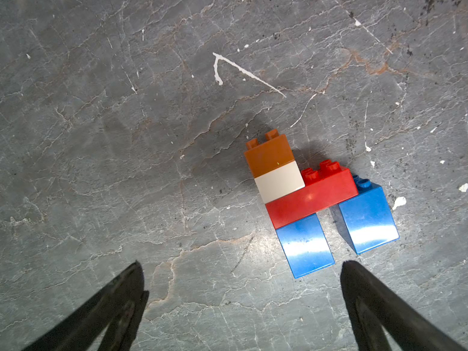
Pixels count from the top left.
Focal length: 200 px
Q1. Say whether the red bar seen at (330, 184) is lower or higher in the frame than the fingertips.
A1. higher

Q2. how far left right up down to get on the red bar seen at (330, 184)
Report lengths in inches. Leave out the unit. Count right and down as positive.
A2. (2.3, -0.5)

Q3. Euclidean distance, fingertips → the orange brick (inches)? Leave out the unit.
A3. 2.9

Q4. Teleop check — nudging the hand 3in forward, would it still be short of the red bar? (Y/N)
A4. N

